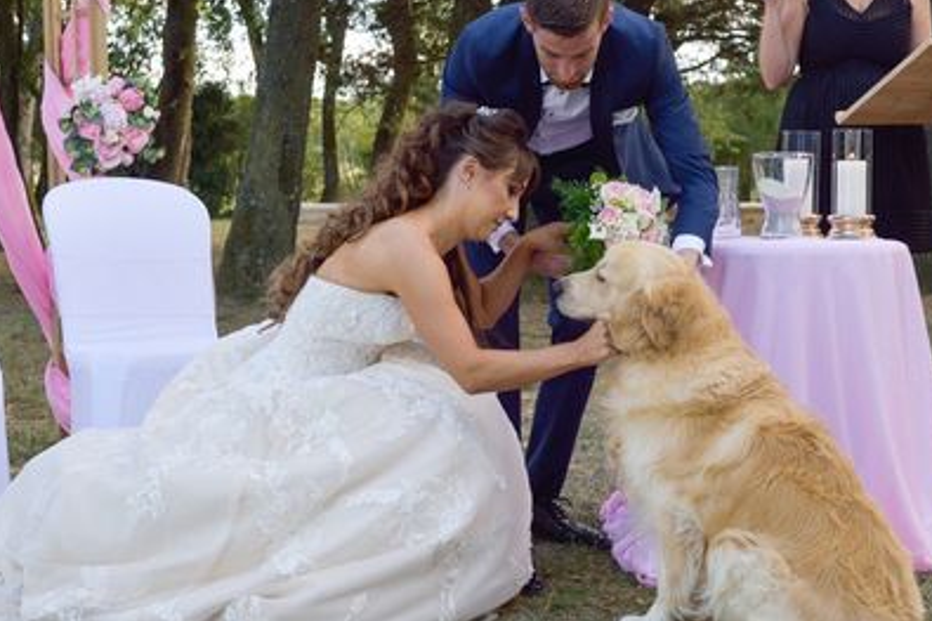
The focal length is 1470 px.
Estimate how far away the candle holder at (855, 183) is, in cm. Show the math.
Edge pixels: (852, 127), (852, 238)
Actual span ≈ 37.3 cm
Apparent span = 238 - 127 = 111 px
Depth = focal length · actual span / apparent span = 1470 · 37.3 / 111 = 494.0 cm
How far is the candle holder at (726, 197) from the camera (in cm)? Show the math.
Edge pixels: (728, 165), (728, 238)
Actual span ≈ 24.8 cm
Apparent span = 238 - 165 = 73 px
Depth = focal length · actual span / apparent span = 1470 · 24.8 / 73 = 499.4 cm
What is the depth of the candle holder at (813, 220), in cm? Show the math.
Edge pixels: (800, 130), (805, 234)
Actual span ≈ 36.5 cm
Apparent span = √((805 - 800)² + (234 - 130)²) = 104 px
Depth = focal length · actual span / apparent span = 1470 · 36.5 / 104 = 515.9 cm
